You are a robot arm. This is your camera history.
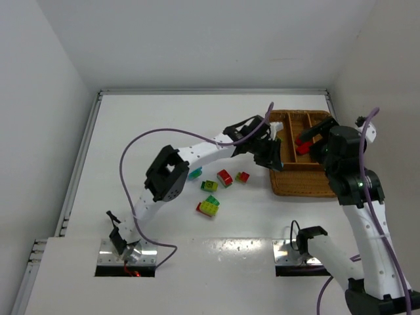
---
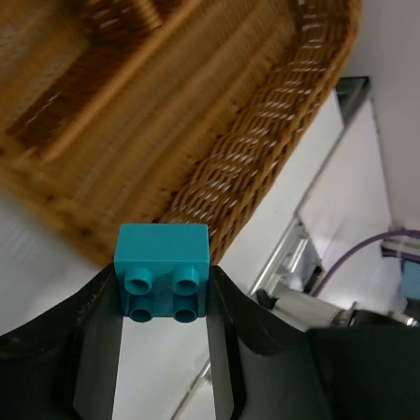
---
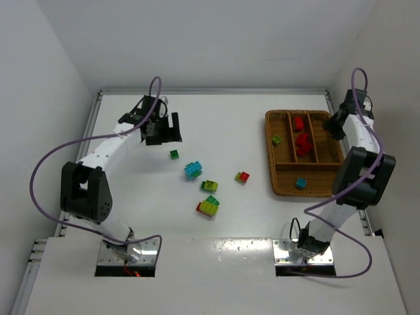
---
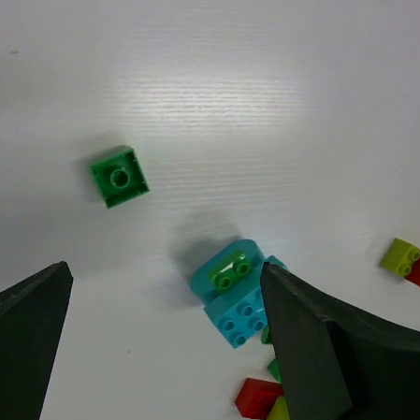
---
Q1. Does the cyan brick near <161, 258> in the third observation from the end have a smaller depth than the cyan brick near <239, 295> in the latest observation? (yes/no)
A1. Yes

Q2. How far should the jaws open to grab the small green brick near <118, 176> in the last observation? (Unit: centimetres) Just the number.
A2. 3.1

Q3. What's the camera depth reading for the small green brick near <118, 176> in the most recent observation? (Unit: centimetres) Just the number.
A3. 24.9

